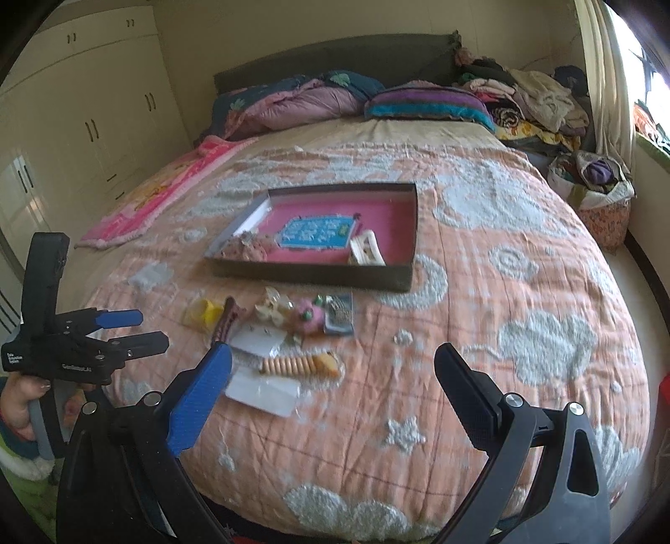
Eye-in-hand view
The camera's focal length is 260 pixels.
Query: Which object, point (x=365, y=89) or point (x=527, y=365), has more distance to the camera?
Result: point (x=365, y=89)
Query: Tell me the distance between point (x=385, y=109) and point (x=481, y=138). (in cm)
Result: 50.9
Query: For this image, determine the depth of point (x=398, y=442). (in cm)
Result: 17.8
Query: Is point (x=481, y=138) less than 200 centimetres from the camera? Yes or no?
Result: yes
Query: So how far away from us is point (x=227, y=451) in this picture in cm?
Result: 19.5
